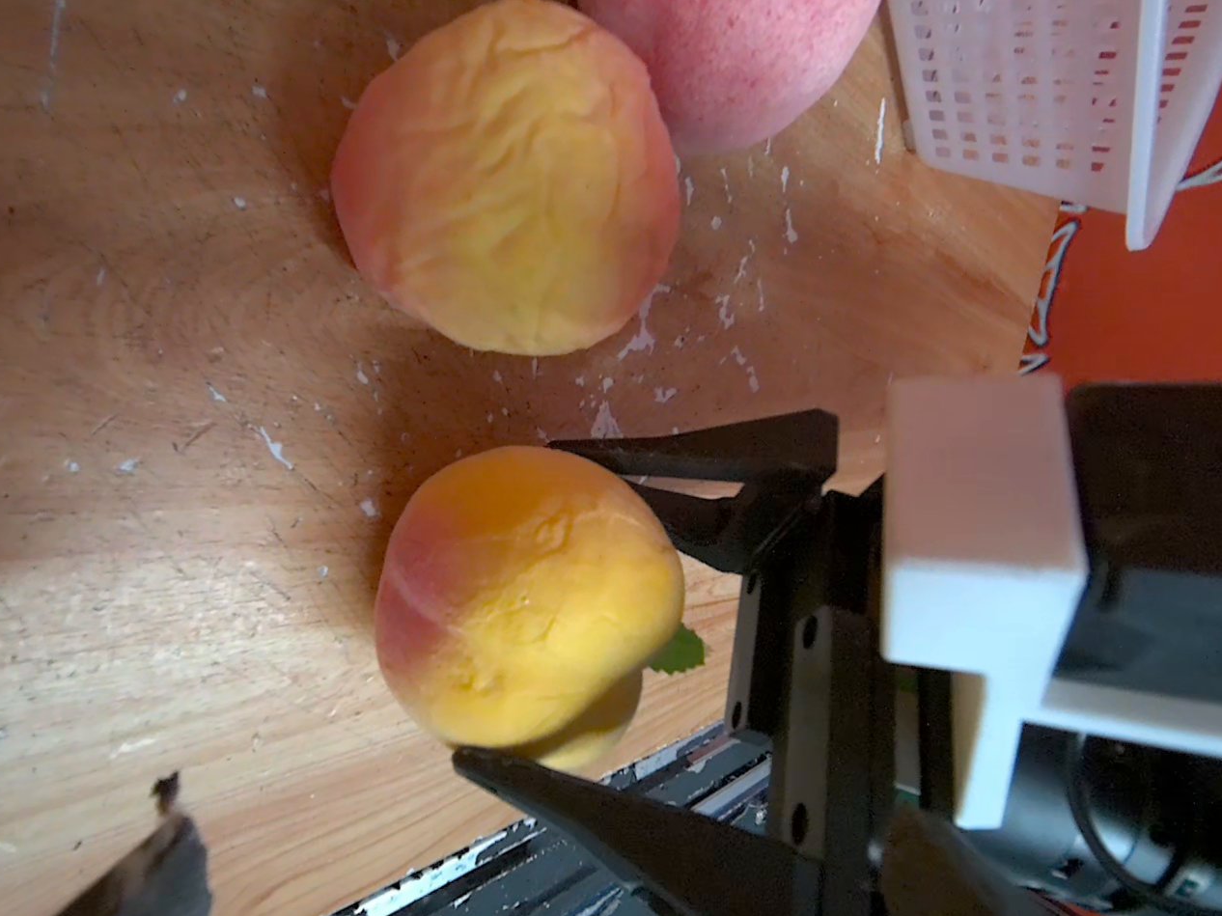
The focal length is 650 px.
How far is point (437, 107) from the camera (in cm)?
11.9
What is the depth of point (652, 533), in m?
0.161
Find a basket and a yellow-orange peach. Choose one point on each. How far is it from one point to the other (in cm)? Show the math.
Basket: pixel (1064, 28), depth ≈ 24.3 cm
Yellow-orange peach: pixel (504, 165), depth ≈ 11.8 cm
Difference across the image ≈ 23.2 cm
Depth difference = 24.3 − 11.8 = 12.5 cm
Straight-line distance = √(difference across the image² + depth difference²) = √(23.2² + 12.5²) = 26.4 cm
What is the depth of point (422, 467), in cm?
19.0
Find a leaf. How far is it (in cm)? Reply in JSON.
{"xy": [683, 652], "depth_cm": 17.2}
